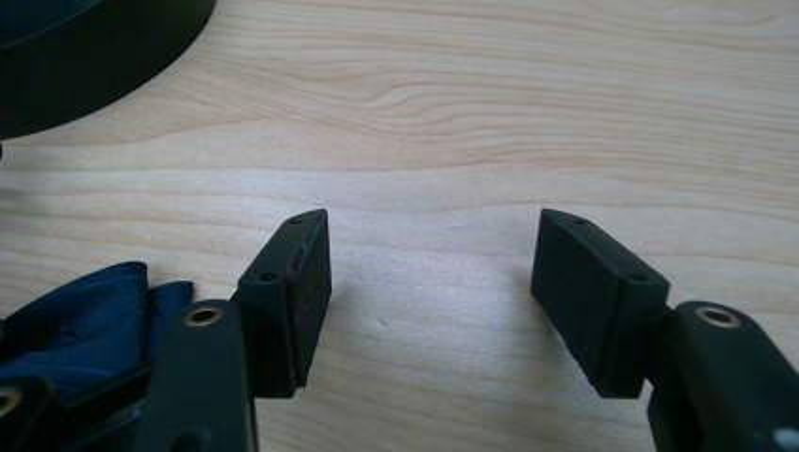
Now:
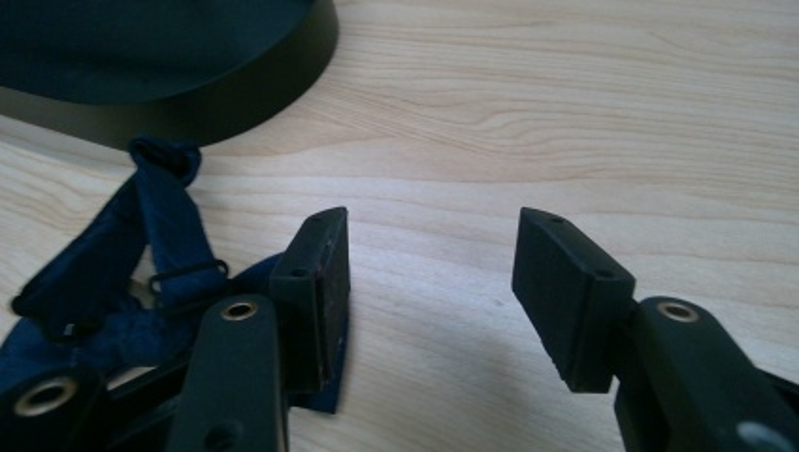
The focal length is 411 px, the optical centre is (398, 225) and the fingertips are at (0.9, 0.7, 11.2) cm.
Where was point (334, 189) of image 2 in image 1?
[191, 184]
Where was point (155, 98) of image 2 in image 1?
out of view
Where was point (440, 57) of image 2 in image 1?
[334, 23]
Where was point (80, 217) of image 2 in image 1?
out of view
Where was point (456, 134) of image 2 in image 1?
[346, 113]
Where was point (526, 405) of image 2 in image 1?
out of view
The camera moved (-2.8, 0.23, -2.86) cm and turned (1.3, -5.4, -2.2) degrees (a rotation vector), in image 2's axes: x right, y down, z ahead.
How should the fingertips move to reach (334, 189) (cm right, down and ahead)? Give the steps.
Same point in image 1: (191, 184)
Lens distortion: small
Without the rotation = (191, 184) rotated by (-1.3, 5.4, 2.2) degrees = (239, 188)
Parallax in x = 239 − 334 = -95 px
Pixels from centre = 239 − 398 = -159 px
Depth = (focal length × move right − pixels from centre × move ahead) / parallax = (411 × (-2.8) − (-159) × (-2.86)) / (-95) = (-1150.8 − 454.74) / (-95) = -1605.54 / (-95) = 16.9 cm
Right of the camera = (x − centre x) × depth / focal length = (334 − 398) × 16.9 / 411 = -2.6 cm
Down from the camera = (y − centre y) × depth / focal length = (189 − 225) × 16.9 / 411 = -1.5 cm
From the fingertips = (right, down, depth) − fingertips = (-2.6, -1.5, 16.9) − (0.9, 0.7, 11.2) = (-3.5, -2.2, 5.7) cm
Would closing now pinch that exact spot? no
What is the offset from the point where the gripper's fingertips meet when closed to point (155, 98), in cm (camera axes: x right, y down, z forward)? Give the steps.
Same point in image 1: out of view, so can't triangulate
Depth by eye ≈ 16.3 cm
Right of the camera = (x − centre x) × depth / focal length = (155 − 398) × 16.3 / 411 = -9.6 cm
Down from the camera = (y − centre y) × depth / focal length = (98 − 225) × 16.3 / 411 = -5.0 cm
From the fingertips = (right, down, depth) − fingertips = (-9.6, -5.0, 16.3) − (0.9, 0.7, 11.2) = (-10.5, -5.7, 5.1) cm
Would closing now pinch that exact spot? no
